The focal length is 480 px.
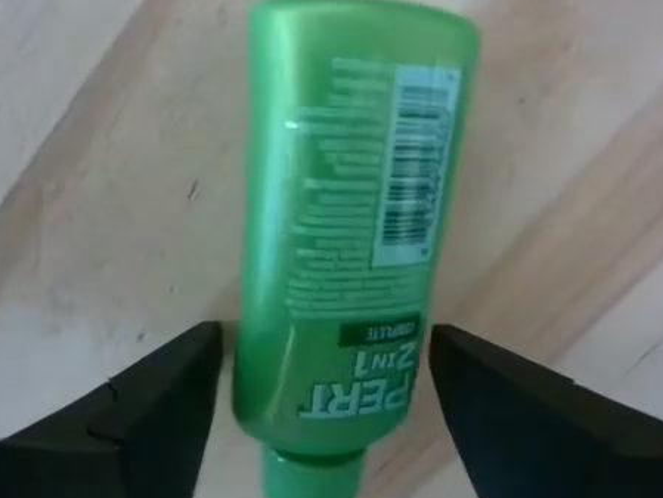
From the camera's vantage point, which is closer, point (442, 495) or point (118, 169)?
point (118, 169)

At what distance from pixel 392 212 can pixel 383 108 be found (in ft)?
0.054

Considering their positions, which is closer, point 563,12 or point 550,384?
point 550,384

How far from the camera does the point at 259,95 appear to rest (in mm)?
79

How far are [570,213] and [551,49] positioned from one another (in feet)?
0.124

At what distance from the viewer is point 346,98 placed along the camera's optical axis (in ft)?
0.244

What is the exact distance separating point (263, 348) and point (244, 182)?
0.112 ft

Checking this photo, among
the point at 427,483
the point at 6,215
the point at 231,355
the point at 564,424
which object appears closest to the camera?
the point at 564,424

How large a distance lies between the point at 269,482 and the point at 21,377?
5.9 cm

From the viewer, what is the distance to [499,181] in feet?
0.367

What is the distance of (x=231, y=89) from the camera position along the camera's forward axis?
0.300ft

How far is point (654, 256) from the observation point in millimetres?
130

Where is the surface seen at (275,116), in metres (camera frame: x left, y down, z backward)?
(0.009, -0.021, -0.077)

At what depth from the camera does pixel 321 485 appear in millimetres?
95

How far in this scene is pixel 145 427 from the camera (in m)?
0.061

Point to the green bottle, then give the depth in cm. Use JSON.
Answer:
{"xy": [355, 223], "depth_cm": 7.9}

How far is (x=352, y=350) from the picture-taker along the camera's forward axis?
86 mm

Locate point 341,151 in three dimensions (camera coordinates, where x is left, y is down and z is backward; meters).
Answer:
(-0.001, -0.015, -0.076)
